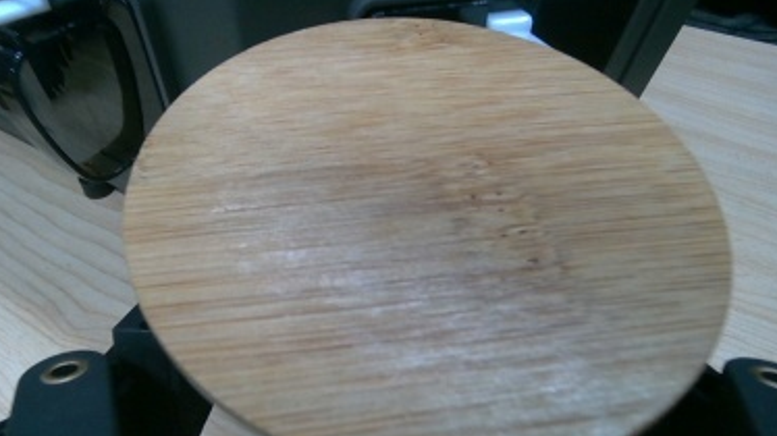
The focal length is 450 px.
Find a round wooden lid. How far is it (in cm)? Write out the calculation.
Position in the image: (426, 243)
Opposite edges: (132, 177), (721, 324)
Size in pixels = √((721 - 132)² + (324 - 177)²) = 607 px
Physical size ≈ 8.8 cm
Distance = focal length · physical size / size in pixels = 450 · 8.8 / 607 = 6.5 cm
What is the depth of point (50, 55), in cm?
13.5
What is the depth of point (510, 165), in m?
0.074
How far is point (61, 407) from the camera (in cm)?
6.3
